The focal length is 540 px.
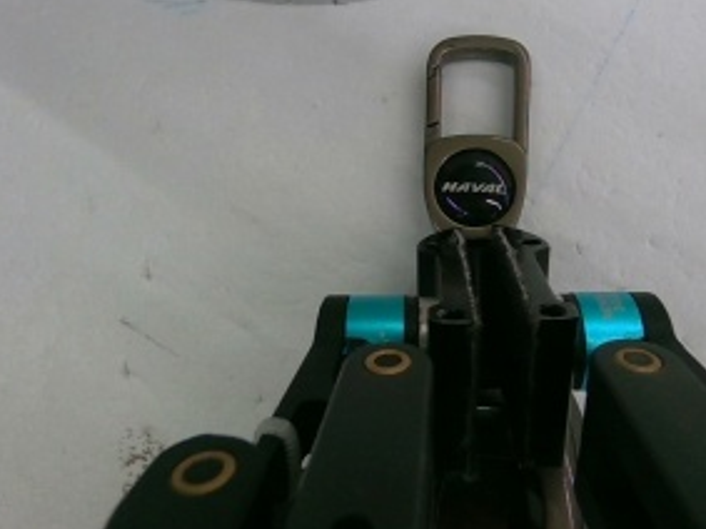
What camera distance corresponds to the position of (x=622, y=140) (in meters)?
0.11

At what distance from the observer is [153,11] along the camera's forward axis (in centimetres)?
12.9

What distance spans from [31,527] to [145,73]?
0.334 feet

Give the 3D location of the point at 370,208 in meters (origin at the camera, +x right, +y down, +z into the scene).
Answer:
(0.004, -0.012, 0.119)

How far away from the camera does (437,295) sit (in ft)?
0.29

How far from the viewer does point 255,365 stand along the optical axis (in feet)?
0.40

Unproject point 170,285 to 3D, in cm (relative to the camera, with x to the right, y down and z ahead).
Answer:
(-3.9, 0.5, 12.5)

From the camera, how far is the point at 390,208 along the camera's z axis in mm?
118

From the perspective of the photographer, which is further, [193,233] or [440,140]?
[193,233]

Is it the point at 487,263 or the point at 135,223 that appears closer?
the point at 487,263

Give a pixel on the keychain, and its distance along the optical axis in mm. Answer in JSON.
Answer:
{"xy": [477, 143], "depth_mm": 89}

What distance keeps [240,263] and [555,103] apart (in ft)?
0.25

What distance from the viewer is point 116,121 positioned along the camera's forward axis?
129mm

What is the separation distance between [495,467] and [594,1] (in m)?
0.10

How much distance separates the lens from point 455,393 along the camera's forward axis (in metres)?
0.08

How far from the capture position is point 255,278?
0.12 meters

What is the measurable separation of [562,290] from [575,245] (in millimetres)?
10
